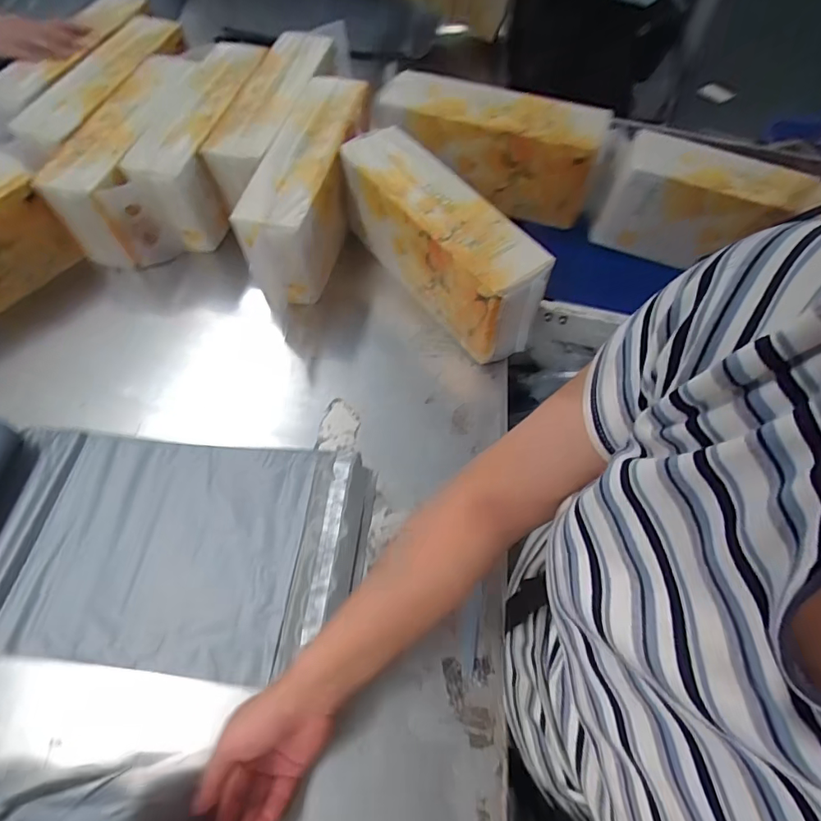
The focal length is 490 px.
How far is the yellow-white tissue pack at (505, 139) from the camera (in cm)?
69.5
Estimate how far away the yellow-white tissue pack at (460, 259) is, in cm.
62.9
